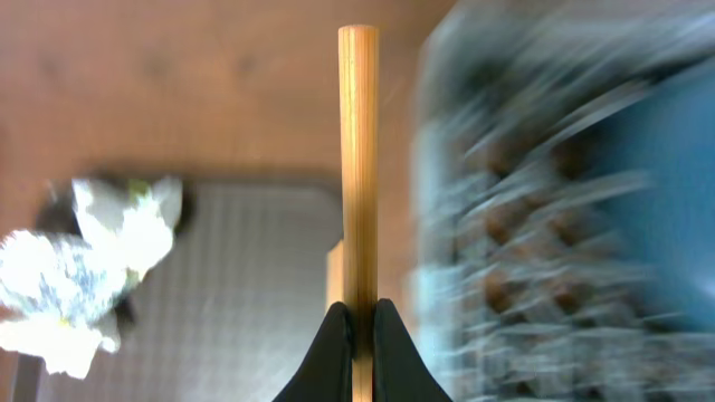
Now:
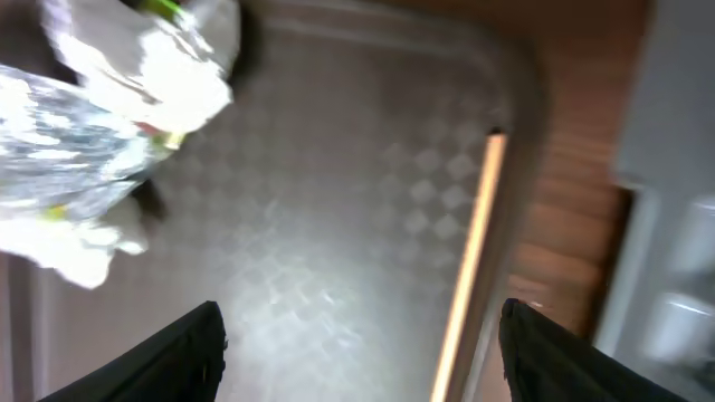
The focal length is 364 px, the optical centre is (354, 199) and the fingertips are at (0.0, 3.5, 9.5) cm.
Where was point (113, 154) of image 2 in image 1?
[102, 283]
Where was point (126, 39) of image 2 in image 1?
[115, 213]
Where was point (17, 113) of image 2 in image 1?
[48, 266]
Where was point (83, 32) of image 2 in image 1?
[92, 212]
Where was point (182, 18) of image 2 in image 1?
[149, 194]
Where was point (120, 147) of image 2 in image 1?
[105, 276]
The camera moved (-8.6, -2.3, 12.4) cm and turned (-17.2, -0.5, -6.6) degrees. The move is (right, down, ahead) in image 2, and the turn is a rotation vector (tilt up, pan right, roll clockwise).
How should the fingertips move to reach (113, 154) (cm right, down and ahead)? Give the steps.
Match in image 1: (102, 283)
Lens distortion: small, but the parallax is too slight for a reliable depth
Estimated depth ≈ 18.8 cm
Right of the camera ≈ -12.6 cm
Down from the camera ≈ -2.3 cm
From the fingertips = (right, down, depth) - fingertips = (-12.6, -2.3, 18.8) - (0.0, 3.5, 9.5) = (-12.6, -5.8, 9.3) cm
Would closing now pinch that exact spot? no
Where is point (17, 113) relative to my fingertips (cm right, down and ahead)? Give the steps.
Match in image 1: (48, 266)
Lens distortion: small
Corrected for the turn = (48, 266) rotated by (17.2, 0.5, 6.6) degrees = (53, 121)
Disparity in x = 53 - 17 = 36 px
Pixels from centre = 53 - 354 = -301 px
Depth = (focal length × move right - pixels from centre × move ahead) / disparity = (364 × (-8.6) - (-301) × 12.4) / 36 = (-3130.4 - (-3732.4)) / 36 = 602 / 36 = 16.7 cm
Right of the camera ≈ -15.7 cm
Down from the camera ≈ -4.0 cm
From the fingertips = (right, down, depth) - fingertips = (-15.7, -4.0, 16.7) - (0.0, 3.5, 9.5) = (-15.7, -7.5, 7.2) cm
Would closing now pinch that exact spot? no
